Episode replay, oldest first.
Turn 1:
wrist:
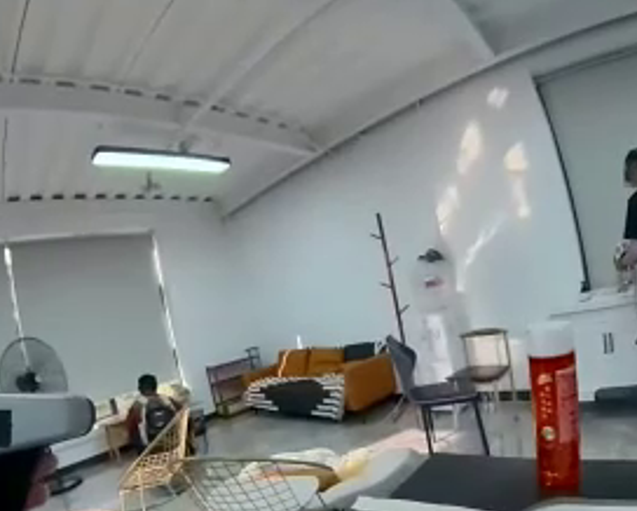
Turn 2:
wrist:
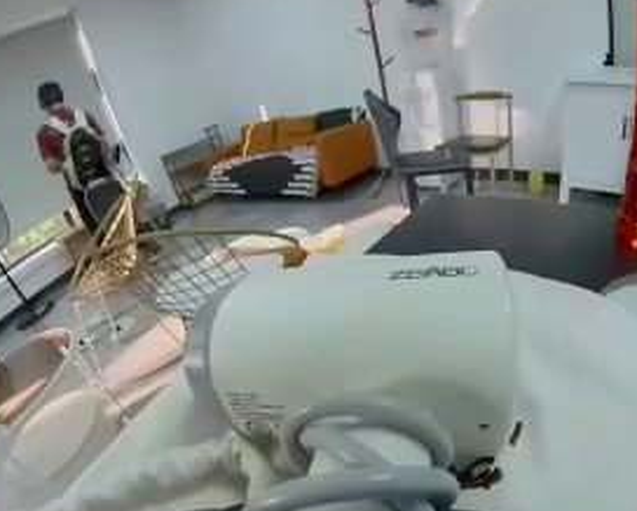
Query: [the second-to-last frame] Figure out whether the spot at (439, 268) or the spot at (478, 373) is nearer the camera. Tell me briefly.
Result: The closer one is the spot at (478, 373).
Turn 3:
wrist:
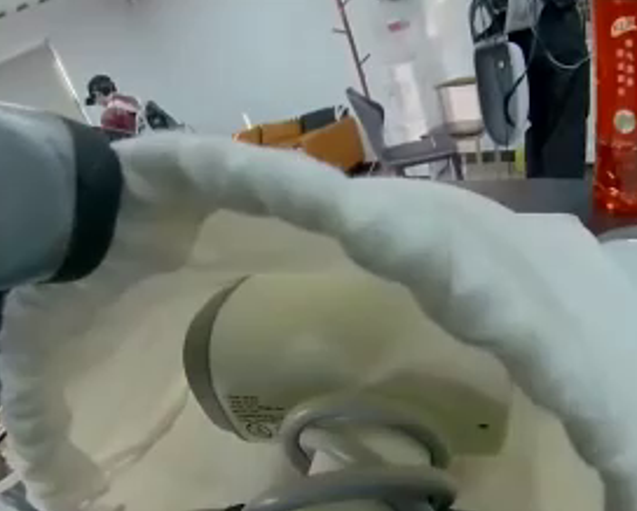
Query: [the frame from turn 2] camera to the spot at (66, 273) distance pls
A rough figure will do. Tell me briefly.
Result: 11 ft or so.
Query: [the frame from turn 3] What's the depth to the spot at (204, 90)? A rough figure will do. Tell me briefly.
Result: I'd say 13 ft.
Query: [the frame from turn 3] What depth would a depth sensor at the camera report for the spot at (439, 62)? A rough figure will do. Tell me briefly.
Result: 8 ft.
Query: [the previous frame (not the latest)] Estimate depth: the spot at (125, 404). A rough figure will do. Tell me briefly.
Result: Roughly 4 ft.
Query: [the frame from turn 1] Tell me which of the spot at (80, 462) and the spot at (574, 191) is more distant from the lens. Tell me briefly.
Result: the spot at (80, 462)
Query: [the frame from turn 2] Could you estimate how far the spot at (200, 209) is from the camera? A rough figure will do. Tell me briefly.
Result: That's 13 ft.
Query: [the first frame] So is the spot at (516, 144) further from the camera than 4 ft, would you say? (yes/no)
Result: yes
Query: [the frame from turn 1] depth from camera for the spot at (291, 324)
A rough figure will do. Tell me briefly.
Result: It's 14 ft away.
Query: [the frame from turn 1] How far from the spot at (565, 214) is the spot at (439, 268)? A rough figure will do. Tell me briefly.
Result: Approximately 4 ft.
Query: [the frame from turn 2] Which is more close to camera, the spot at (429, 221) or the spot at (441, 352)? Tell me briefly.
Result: The spot at (441, 352).
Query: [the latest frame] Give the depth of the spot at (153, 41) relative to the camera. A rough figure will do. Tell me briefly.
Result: Close to 13 ft.
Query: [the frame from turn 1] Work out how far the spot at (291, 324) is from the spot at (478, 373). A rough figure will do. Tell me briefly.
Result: Approximately 8 ft.
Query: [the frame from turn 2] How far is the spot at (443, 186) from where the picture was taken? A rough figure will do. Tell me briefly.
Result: 8 ft or so.
